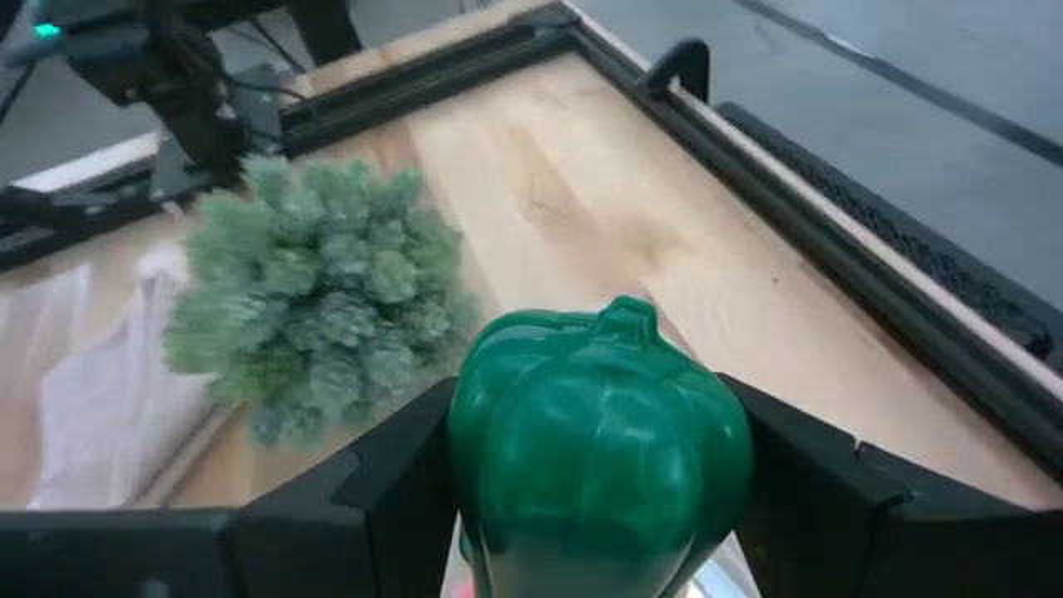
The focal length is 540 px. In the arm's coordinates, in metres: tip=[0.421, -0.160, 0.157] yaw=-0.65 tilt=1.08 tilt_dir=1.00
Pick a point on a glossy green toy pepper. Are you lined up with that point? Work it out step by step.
Glossy green toy pepper: pixel (600, 436)
Spot straight below the gripper: (585, 393)
Gap right in the picture ≈ 0.002 m
Gap up in the picture ≈ -0.025 m
Picture right, in the arm's axes = (cos(yaw), sin(yaw)) = (cos(-0.65), sin(-0.65)) = (0.796, -0.605)
Picture up, in the arm's axes = (-sin(yaw), cos(yaw)) = (0.605, 0.796)
Move = gap right × picture right + gap up × picture up = 0.002 × (0.796, -0.605) + (-0.025) × (0.605, 0.796) = (-0.014, -0.021) m
New position = tip + move = (0.421, -0.160) + (-0.014, -0.021) = (0.407, -0.181) m
Length of the move = √((-0.014)² + (-0.021)²) = 0.025 m
Lined up (within 0.02 m)? 0.025 ≥ 0.02, so no
